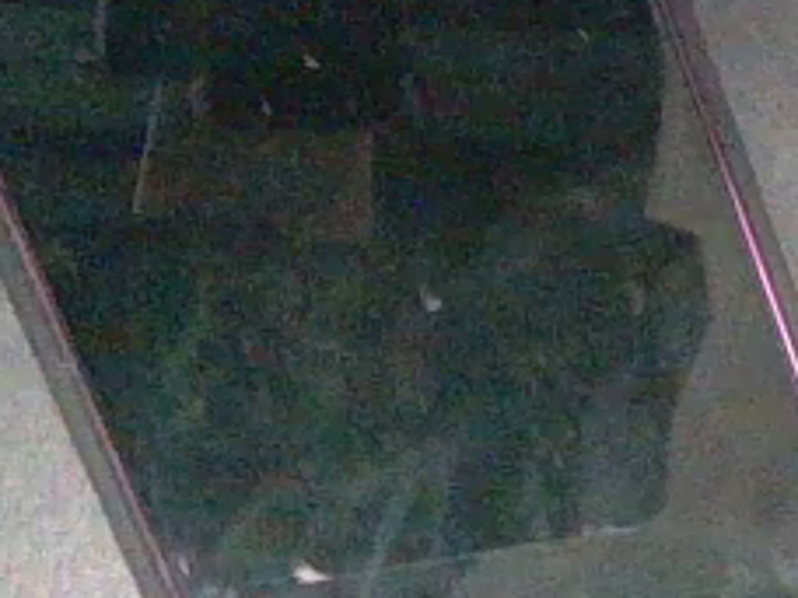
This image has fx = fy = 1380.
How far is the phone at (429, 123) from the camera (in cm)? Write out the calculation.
Actual size ≈ 7.5 cm
Endpoints: (16, 289), (682, 23)
Apparent size = √((682 - 16)² + (289 - 23)²) = 717 px
Depth = focal length × actual size / apparent size = 1380 × 7.5 / 717 = 14.4 cm
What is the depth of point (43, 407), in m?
0.145
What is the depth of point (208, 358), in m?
0.142
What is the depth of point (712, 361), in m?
0.154
